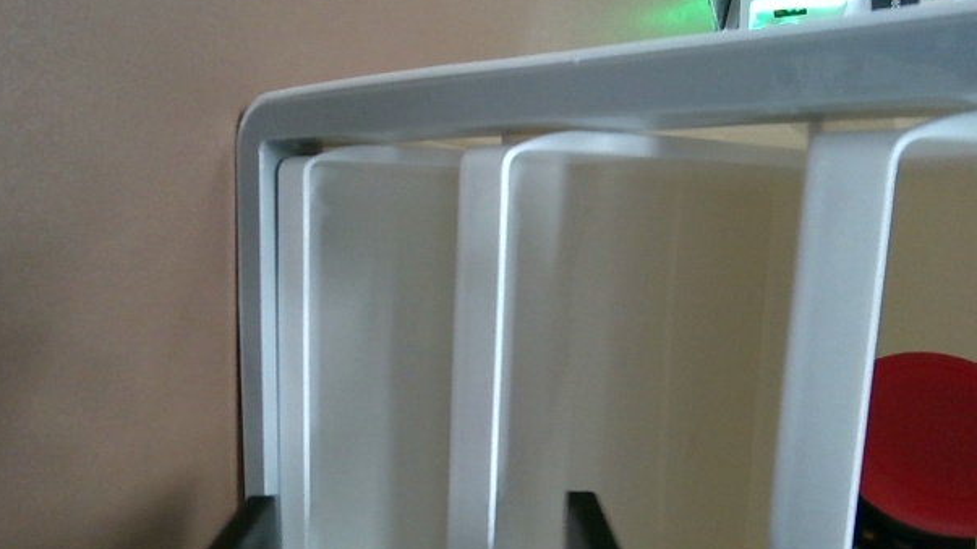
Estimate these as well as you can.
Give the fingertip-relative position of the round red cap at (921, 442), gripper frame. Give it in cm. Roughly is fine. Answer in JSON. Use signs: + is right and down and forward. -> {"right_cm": 10, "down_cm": -3, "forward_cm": -4}
